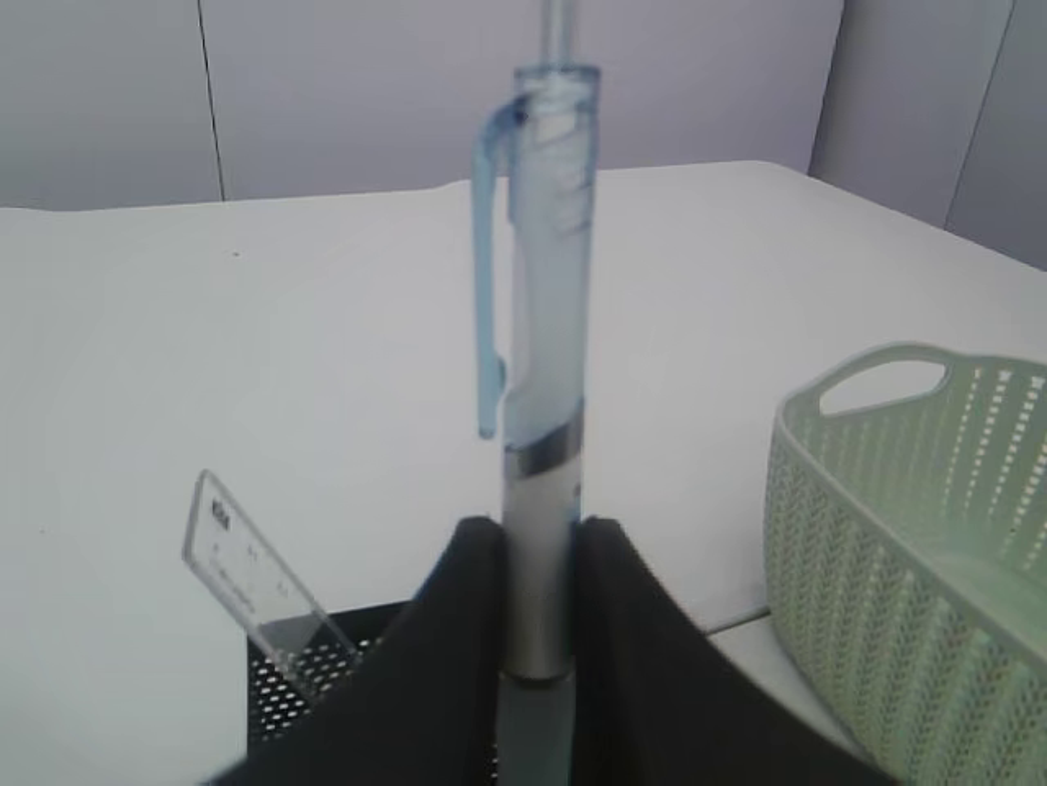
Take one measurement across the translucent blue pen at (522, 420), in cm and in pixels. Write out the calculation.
True size ≈ 8.1 cm
Edge pixels: (511, 674), (538, 65)
Size in the image = √((538 - 511)² + (674 - 65)²) = 610 px
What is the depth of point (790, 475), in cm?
27.1
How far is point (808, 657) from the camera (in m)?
0.283
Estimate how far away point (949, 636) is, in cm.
21.4
